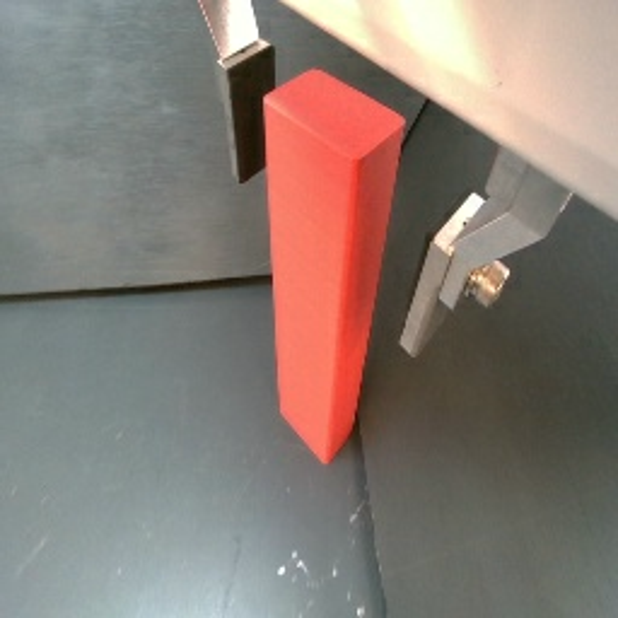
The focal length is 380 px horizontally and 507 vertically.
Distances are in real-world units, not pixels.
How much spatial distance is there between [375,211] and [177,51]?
0.207 meters

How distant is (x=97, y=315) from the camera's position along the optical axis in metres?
0.271

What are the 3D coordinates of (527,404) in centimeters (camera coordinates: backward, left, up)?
(-15.8, -9.5, -2.9)

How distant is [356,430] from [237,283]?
0.403 feet

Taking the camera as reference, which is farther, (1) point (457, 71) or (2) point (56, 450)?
(2) point (56, 450)

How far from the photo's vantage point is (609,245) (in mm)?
156

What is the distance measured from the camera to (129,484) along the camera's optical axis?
211 millimetres

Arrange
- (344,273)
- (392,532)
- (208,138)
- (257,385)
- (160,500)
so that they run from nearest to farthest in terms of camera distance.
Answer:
(344,273), (392,532), (160,500), (257,385), (208,138)

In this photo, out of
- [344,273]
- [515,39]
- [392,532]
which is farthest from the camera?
[392,532]

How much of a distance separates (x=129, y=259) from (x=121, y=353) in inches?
2.10

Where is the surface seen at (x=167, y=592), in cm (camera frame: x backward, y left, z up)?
(-18.4, 6.6, -10.3)

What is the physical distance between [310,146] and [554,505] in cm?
13.3

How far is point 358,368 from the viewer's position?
18.4cm

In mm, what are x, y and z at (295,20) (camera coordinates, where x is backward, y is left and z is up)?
(-262, 4, 152)

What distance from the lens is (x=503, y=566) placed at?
145mm

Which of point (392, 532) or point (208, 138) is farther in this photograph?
point (208, 138)

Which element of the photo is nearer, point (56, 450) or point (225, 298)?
point (56, 450)

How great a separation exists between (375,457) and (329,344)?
7.4cm

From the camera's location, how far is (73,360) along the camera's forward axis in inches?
9.91

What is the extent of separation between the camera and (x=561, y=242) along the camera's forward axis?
0.558 ft

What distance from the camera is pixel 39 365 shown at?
0.249m

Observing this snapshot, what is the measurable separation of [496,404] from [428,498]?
45mm

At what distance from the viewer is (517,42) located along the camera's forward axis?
0.062 metres
